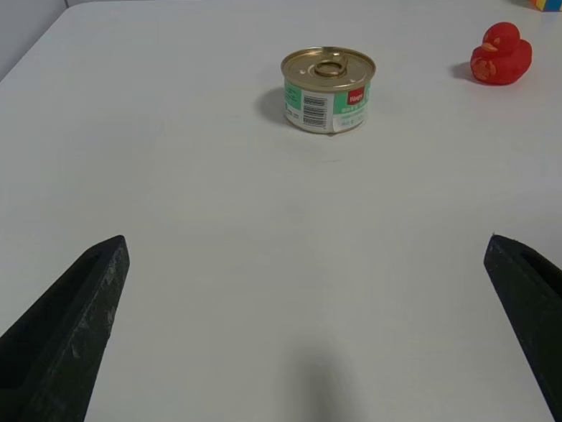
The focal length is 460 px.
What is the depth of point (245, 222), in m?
0.278
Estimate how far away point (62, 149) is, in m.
0.345
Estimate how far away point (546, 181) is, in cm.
29.3
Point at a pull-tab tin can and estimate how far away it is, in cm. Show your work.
Location: (327, 89)
Opposite edges: (284, 90), (369, 90)
Size in the image = 369 − 284 = 85 px
Physical size ≈ 6.0 cm
Depth = focal length × physical size ÷ size in the image = 460 × 6.0 ÷ 85 = 32.5 cm
